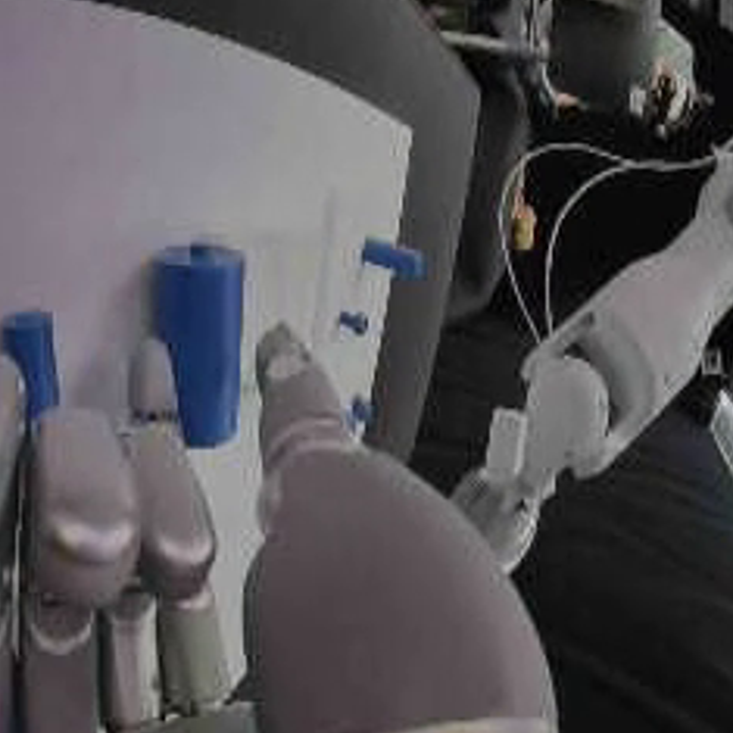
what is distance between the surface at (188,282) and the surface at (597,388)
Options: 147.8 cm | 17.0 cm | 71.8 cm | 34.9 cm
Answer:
34.9 cm
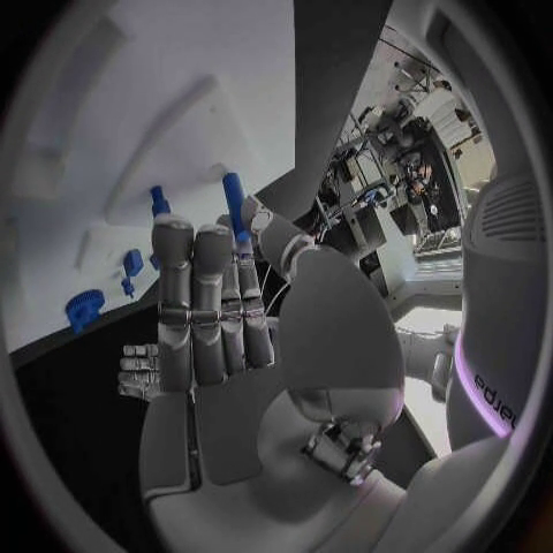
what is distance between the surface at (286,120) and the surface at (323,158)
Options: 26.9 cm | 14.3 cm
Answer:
14.3 cm
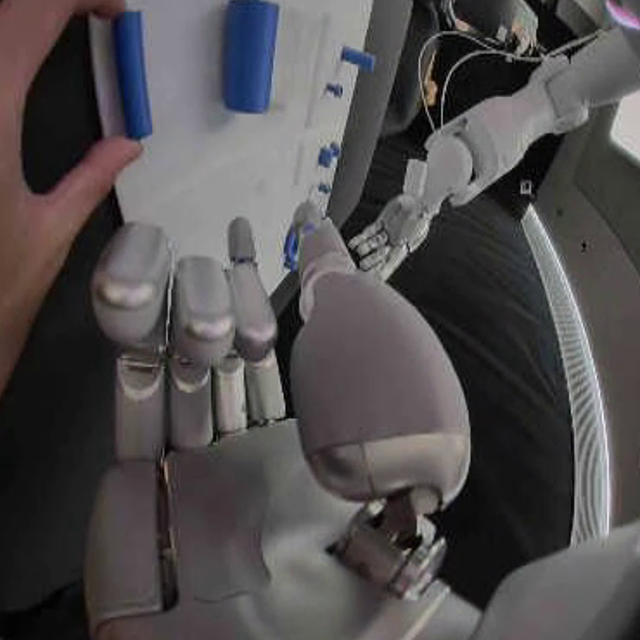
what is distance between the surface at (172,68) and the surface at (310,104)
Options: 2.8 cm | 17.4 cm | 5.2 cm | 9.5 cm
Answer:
17.4 cm
